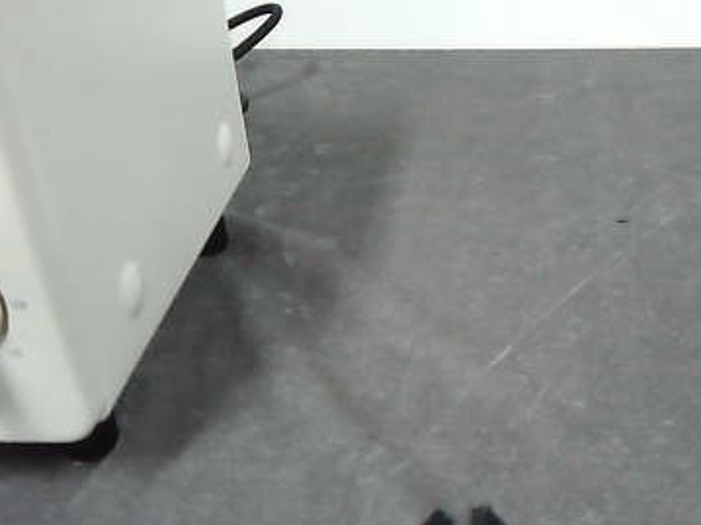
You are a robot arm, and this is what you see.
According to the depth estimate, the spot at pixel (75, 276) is 265 mm from the camera.
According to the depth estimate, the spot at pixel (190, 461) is 305 mm from the camera.
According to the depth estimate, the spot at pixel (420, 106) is 589 mm from the camera.
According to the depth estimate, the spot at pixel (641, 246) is 410 mm from the camera.
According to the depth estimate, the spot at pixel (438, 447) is 300 mm from the camera.
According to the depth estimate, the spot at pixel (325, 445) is 306 mm from the camera.
